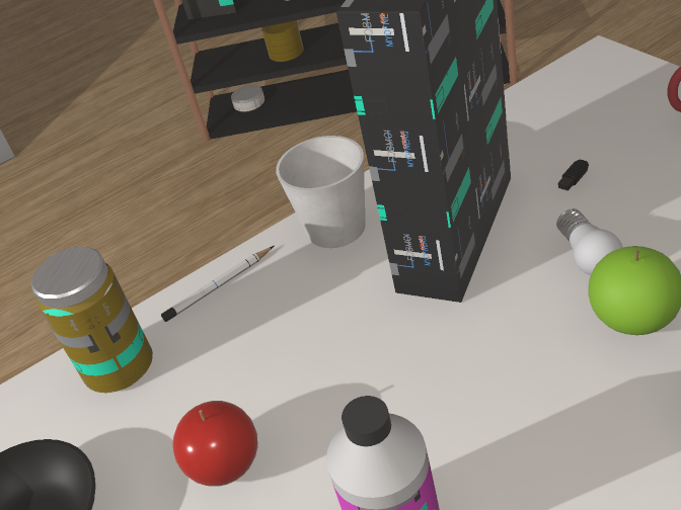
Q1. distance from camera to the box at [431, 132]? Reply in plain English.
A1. The box at [431, 132] sits 67.4 cm from the camera.

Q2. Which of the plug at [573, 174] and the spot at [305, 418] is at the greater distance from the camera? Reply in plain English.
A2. Of the pair the plug at [573, 174] and the spot at [305, 418], the one farther out is the plug at [573, 174].

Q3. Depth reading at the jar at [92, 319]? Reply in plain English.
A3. The camera depth at the jar at [92, 319] is 73.2 cm.

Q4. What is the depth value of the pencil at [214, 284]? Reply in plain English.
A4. From the viewpoint of this photo, the pencil at [214, 284] is 86.9 cm away.

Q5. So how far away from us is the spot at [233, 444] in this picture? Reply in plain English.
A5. The spot at [233, 444] lies at roughly 66.4 cm from the camera.

